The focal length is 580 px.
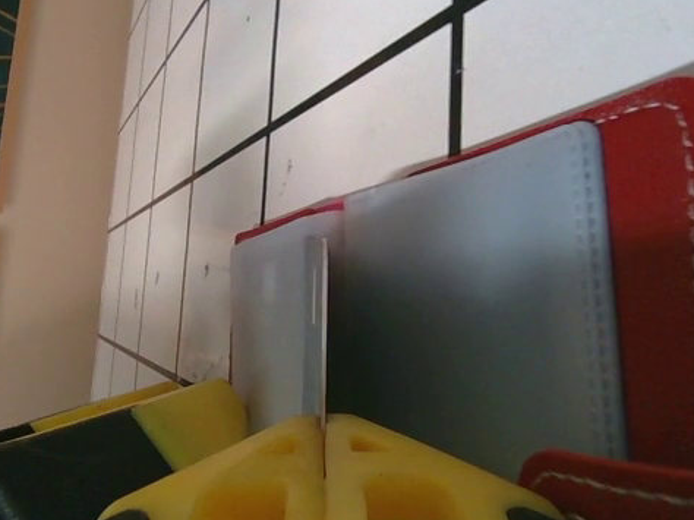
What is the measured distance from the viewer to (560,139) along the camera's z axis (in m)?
0.082

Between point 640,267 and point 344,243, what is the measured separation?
0.066 metres

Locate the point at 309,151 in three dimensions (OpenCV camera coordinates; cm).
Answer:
(-1.1, -3.2, 17.2)

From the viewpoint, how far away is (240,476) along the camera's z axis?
0.236 ft

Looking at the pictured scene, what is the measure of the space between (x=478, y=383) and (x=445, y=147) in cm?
4.9

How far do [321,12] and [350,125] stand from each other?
0.156 ft

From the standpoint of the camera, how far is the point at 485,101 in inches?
4.26

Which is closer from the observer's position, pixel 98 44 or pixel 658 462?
pixel 658 462

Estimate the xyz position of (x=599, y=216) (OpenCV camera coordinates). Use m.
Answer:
(0.033, -0.006, 0.076)

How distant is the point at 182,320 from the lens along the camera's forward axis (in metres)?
0.281

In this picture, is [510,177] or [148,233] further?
[148,233]

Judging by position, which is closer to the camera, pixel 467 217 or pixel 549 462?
pixel 549 462

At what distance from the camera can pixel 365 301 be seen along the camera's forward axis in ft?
0.392

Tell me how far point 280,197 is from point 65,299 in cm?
49.2

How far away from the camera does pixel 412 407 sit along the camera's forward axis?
10.4 cm

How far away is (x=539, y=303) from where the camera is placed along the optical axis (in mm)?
83

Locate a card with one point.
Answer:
(315, 320)

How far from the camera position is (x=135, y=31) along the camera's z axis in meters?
0.536
